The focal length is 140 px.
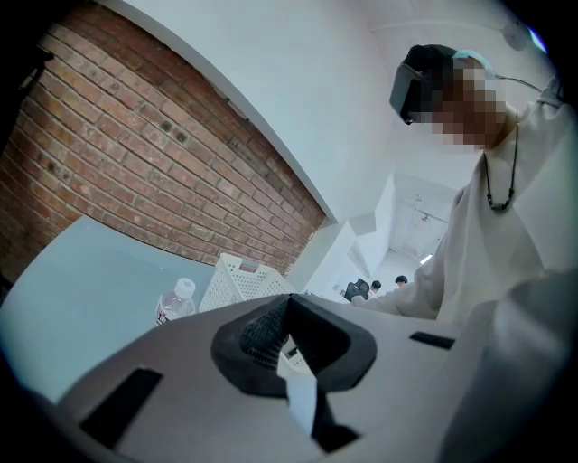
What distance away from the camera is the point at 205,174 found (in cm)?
49.3

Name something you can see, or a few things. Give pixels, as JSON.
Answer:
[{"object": "brick wall", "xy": [136, 136]}]

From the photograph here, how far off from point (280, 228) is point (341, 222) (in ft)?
1.717

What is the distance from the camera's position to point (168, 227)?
1.527 feet

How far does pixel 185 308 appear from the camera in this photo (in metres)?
0.171

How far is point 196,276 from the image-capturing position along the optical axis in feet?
1.726

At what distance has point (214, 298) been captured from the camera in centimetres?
32.0

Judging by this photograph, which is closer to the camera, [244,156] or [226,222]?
[244,156]

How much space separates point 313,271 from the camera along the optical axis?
3.390 feet

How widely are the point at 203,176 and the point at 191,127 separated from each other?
205 millimetres

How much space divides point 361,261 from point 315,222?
2053mm

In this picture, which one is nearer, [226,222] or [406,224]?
[226,222]

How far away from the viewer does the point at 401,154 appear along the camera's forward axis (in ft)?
3.414

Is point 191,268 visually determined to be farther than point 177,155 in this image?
Yes

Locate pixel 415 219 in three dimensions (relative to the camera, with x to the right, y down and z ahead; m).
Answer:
(3.083, -0.240, 2.591)

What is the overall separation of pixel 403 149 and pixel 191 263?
197.5 cm

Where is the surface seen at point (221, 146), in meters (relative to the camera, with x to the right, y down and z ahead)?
(-0.278, -0.347, 0.485)

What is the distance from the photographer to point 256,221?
742 millimetres
